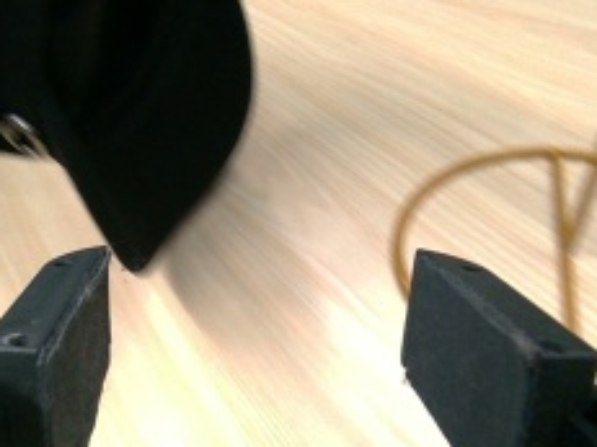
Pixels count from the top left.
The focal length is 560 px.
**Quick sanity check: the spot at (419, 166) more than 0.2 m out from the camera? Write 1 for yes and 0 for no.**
1

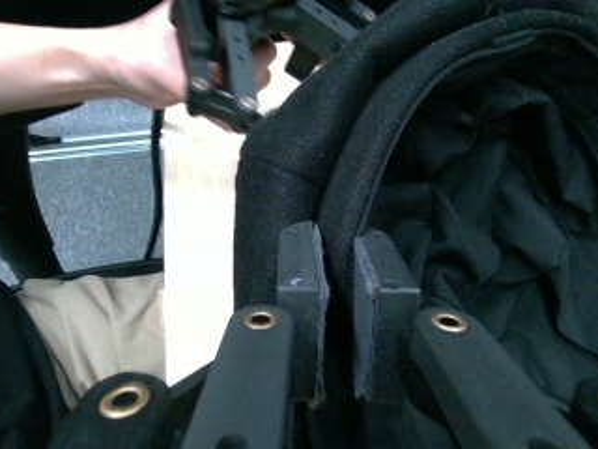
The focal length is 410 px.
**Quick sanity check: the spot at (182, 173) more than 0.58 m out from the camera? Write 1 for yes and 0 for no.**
0

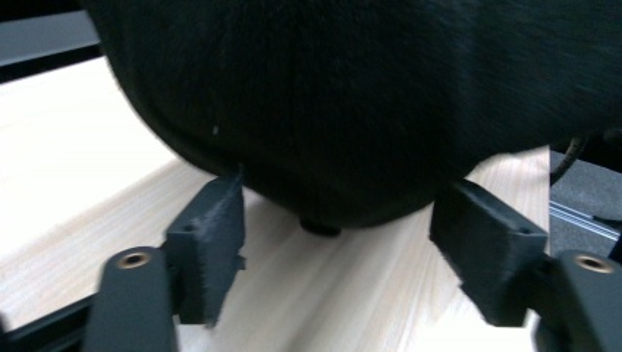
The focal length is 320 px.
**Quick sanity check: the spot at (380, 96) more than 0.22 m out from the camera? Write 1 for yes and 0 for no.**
0

